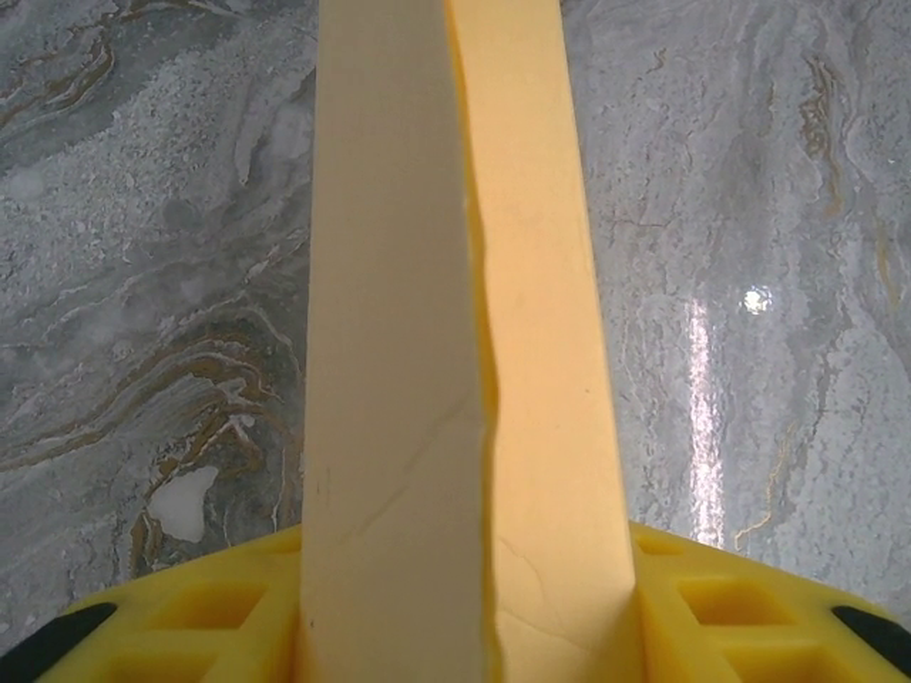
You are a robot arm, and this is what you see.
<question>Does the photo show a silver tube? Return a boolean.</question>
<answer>false</answer>
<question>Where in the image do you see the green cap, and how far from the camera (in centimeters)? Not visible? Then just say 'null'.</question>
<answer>null</answer>
<question>How far is it from the fingertips to the paper box located at (470, 285), in centimeters? No need to be exact. Just the number. Not visible? Then just say 'null'.</question>
<answer>5</answer>
